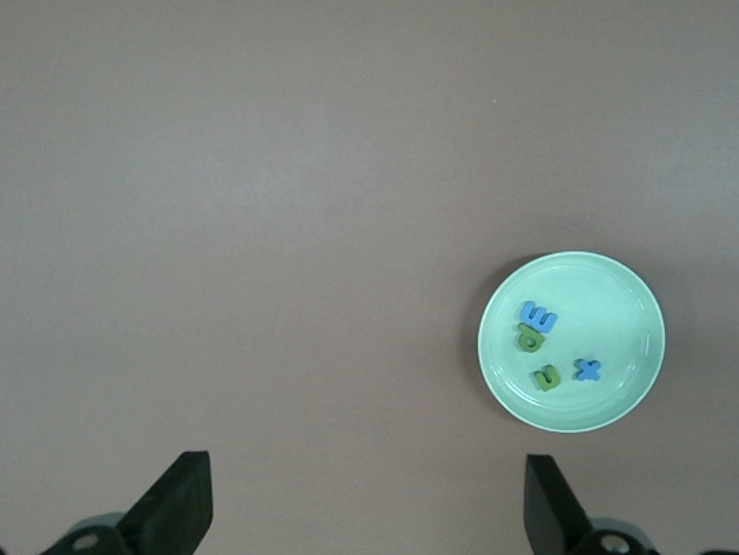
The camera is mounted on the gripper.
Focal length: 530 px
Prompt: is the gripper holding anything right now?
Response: no, the gripper is open and there's nothing between its fingers.

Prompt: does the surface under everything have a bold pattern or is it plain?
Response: it's plain, just a grayish-brown surface with no bold pattern.

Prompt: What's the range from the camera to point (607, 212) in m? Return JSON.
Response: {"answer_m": 0.565}

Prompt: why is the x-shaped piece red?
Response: it isn't red, the x-shaped piece is blue.

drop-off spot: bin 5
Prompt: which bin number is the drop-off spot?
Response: the drop-off spot is bin 5.

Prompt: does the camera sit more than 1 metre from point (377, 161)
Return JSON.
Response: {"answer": false}

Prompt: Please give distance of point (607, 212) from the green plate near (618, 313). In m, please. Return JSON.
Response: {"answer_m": 0.112}

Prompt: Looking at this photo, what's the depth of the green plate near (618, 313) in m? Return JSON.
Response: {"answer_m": 0.569}

